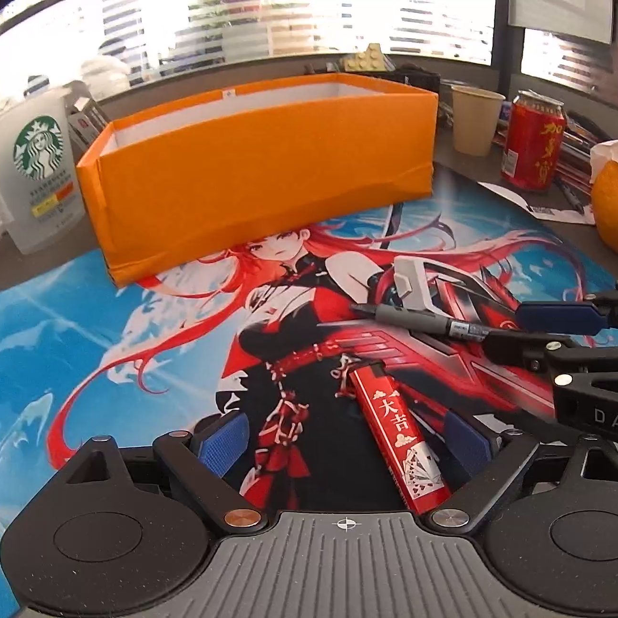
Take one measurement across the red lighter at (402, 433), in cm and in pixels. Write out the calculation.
Physical size ~ 1.9 cm
Edges: (378, 445), (417, 427)
Apparent size = sqrt((417 - 378)**2 + (445 - 427)**2) = 43 px
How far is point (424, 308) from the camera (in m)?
0.214
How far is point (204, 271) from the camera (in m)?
0.242
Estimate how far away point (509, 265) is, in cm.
24.7
